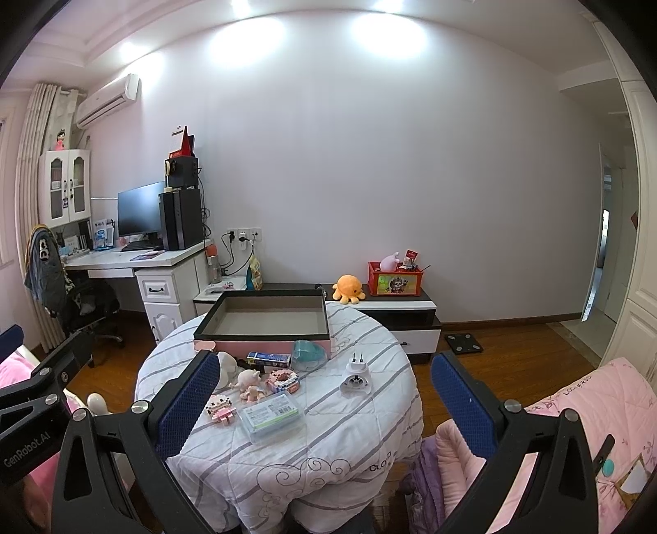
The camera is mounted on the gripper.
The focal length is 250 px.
**Distance to the open box located at (262, 316) exceeds distance to the blue carton located at (269, 358) by how much in millimetres?**
214 mm

**Which is the more faraway one, the small doll located at (248, 381) or the spot at pixel (276, 414)?**
the small doll located at (248, 381)

**Now determine: the spot at pixel (372, 119) or the spot at pixel (243, 327), which is farther from the camera?**
the spot at pixel (372, 119)

